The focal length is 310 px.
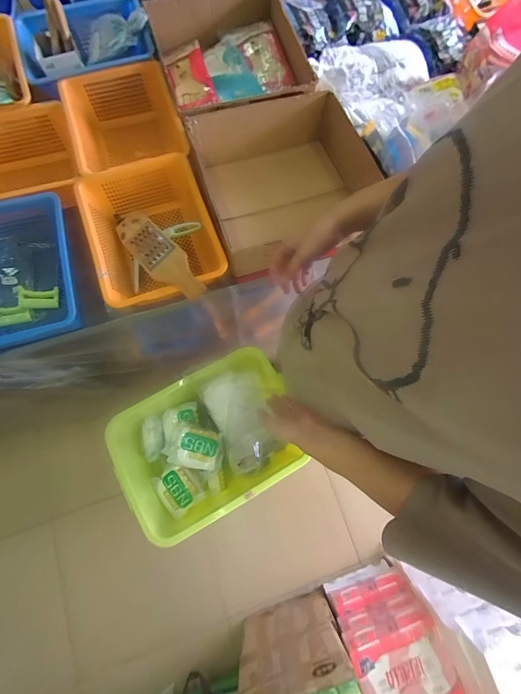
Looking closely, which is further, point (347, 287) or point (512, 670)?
point (512, 670)

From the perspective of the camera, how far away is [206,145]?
2.703 feet

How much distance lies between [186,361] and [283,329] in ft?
1.97

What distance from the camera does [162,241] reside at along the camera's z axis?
2.388 feet

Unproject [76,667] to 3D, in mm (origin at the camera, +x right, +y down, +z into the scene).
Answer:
(-680, 1185, 1133)

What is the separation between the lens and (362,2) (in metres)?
0.98

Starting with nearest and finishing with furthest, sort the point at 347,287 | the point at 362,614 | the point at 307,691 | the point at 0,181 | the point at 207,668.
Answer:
the point at 347,287 < the point at 307,691 < the point at 0,181 < the point at 362,614 < the point at 207,668

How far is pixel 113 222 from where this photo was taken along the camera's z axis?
2.701 ft

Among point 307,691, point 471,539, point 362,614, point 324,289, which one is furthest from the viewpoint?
point 362,614

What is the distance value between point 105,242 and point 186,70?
2.095 ft

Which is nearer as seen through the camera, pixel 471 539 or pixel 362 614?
pixel 471 539

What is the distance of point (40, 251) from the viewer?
2.688ft

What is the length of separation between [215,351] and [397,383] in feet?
3.29

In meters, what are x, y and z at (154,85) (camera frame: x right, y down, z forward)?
(-0.308, -0.759, 0.896)

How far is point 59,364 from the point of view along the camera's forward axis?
2.834ft

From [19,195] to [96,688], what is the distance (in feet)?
5.30

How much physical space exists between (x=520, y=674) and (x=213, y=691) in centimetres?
90.6

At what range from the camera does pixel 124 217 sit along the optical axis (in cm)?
83.4

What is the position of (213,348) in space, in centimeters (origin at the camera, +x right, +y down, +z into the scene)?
(-18.1, 0.8, 119.8)

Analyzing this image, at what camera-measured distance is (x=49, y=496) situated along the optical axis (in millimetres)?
1321

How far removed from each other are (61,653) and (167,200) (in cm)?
167.1

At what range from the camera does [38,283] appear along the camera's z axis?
0.82 m

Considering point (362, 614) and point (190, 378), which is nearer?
point (190, 378)
